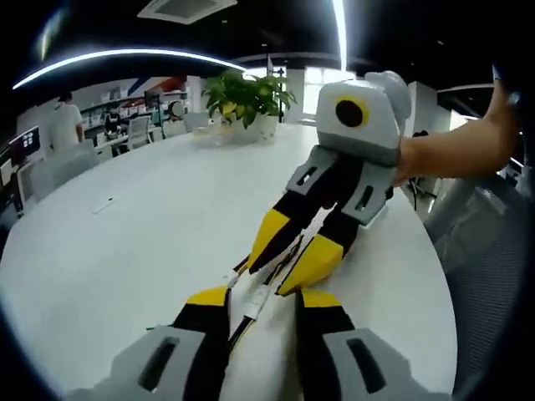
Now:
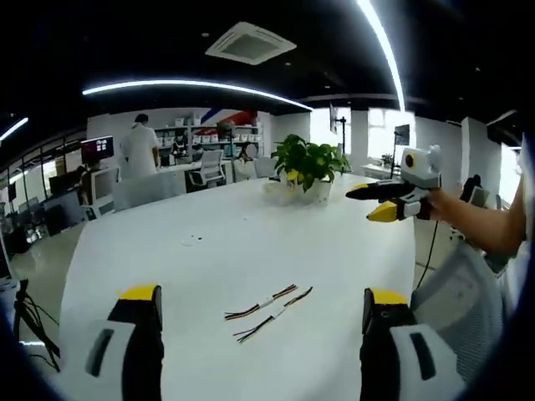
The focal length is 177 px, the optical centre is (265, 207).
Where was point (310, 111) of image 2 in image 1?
[243, 72]
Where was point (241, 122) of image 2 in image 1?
[169, 88]
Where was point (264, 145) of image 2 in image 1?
[193, 109]
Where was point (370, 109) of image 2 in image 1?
[308, 68]
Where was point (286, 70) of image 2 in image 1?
[221, 29]
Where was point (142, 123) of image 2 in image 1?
[65, 101]
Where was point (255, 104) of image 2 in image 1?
[185, 68]
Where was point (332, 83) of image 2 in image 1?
[269, 41]
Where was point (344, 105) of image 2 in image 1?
[280, 64]
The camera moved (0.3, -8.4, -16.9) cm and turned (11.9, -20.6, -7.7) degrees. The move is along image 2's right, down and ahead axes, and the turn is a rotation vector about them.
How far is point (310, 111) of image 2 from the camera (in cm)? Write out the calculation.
Same point in image 1: (243, 72)
Lens distortion: too large to triangulate
Depth ≈ 585.2 cm
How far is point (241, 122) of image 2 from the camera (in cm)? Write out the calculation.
Same point in image 1: (169, 88)
Lens distortion: too large to triangulate
Depth ≈ 604.6 cm
